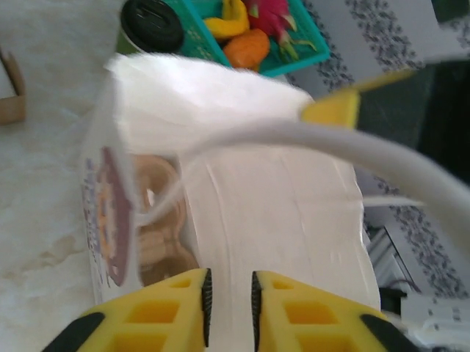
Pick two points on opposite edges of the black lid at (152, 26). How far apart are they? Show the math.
Real size ≈ 8.0 cm
Opposite edges: (122, 26), (181, 26)
Apparent size = 181 - 122 = 59 px
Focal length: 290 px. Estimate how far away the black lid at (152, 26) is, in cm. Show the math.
Depth = focal length × real size / apparent size = 290 × 8.0 / 59 = 39.3 cm
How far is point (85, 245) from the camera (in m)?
0.35
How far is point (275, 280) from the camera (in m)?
0.08
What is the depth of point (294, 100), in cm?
17.2
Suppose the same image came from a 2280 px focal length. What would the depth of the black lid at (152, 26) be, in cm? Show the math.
Depth = focal length × real size / apparent size = 2280 × 8.0 / 59 = 309.2 cm
